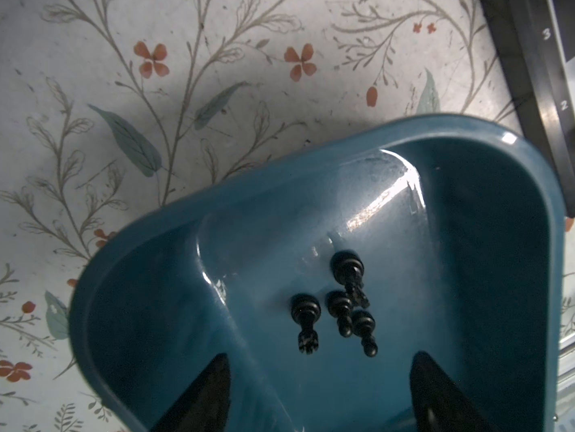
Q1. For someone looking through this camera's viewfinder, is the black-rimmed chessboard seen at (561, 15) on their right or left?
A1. right

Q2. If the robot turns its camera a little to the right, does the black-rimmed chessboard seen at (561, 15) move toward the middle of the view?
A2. yes

